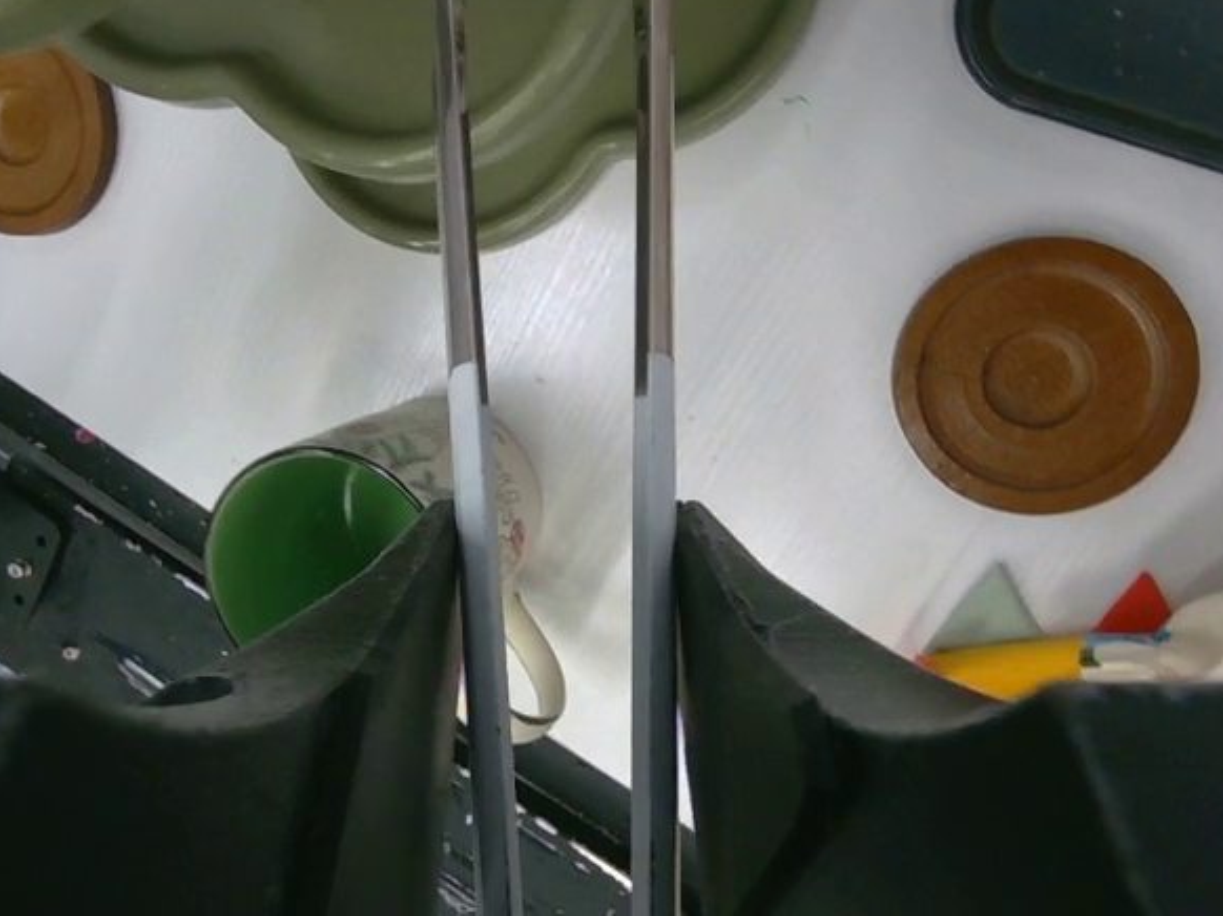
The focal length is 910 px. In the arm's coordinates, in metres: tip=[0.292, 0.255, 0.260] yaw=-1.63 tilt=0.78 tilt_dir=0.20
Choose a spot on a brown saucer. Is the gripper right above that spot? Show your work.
Brown saucer: pixel (1049, 354)
Spot straight below the gripper: (716, 375)
Offset right in the image ≈ 0.129 m
Offset up in the image ≈ 0.013 m
Image right, in the arm's axes = (cos(yaw), sin(yaw)) = (cos(-1.63), sin(-1.63)) = (-0.059, -0.998)
Image up, in the arm's axes = (-sin(yaw), cos(yaw)) = (0.998, -0.059)
Move = offset right * image right + offset up * image up = 0.129 * (-0.059, -0.998) + 0.013 * (0.998, -0.059) = (0.005, -0.130) m
Goal = tip + move = (0.292, 0.255) + (0.005, -0.130) = (0.297, 0.125) m
Length of the move = sqrt(0.005^2 + (-0.130)^2) = 0.130 m
Lined up (within 0.02 m)? 0.130 >= 0.02, so no
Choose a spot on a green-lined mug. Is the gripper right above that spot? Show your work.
Green-lined mug: pixel (318, 505)
Spot straight below the gripper: (716, 375)
Offset right in the image ≈ -0.172 m
Offset up in the image ≈ -0.059 m
Image right, in the arm's axes = (cos(yaw), sin(yaw)) = (cos(-1.63), sin(-1.63)) = (-0.059, -0.998)
Image up, in the arm's axes = (-sin(yaw), cos(yaw)) = (0.998, -0.059)
Move = offset right * image right + offset up * image up = -0.172 * (-0.059, -0.998) + (-0.059) * (0.998, -0.059) = (-0.049, 0.175) m
Goal = tip + move = (0.292, 0.255) + (-0.049, 0.175) = (0.243, 0.430) m
Length of the move = sqrt((-0.049)^2 + 0.175^2) = 0.182 m
Lined up (within 0.02 m)? 0.182 >= 0.02, so no
